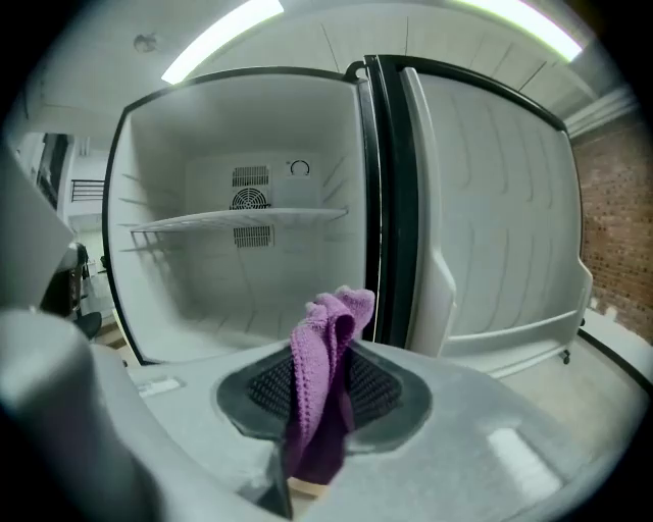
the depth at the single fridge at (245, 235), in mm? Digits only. 339
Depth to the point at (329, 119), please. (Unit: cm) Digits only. 21.8
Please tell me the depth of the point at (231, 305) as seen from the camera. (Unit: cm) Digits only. 34.1
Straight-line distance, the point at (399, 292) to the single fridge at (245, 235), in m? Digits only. 0.346
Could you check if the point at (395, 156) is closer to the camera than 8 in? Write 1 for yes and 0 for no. 1
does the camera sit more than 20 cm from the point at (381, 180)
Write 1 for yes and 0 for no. 0
